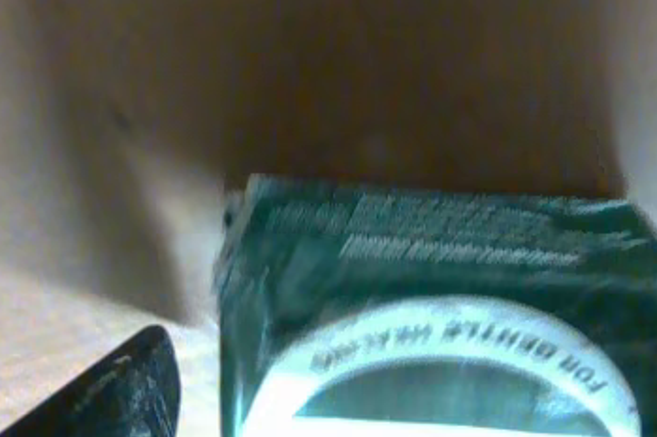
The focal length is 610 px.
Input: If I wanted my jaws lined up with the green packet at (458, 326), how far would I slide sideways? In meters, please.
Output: right: 0.009 meters
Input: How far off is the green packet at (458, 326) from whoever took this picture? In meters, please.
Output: 0.077 meters
